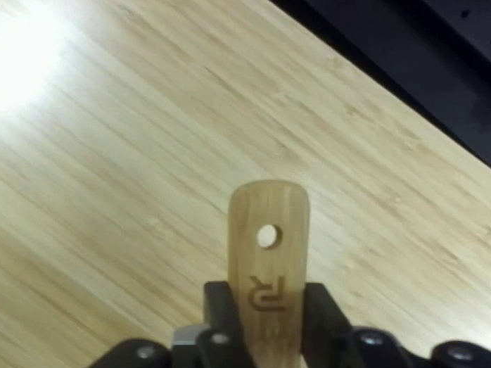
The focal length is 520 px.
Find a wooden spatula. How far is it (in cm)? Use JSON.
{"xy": [269, 204], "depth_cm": 15.5}
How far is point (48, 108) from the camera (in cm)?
22.7
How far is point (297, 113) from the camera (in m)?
0.237
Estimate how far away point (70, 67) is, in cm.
22.9
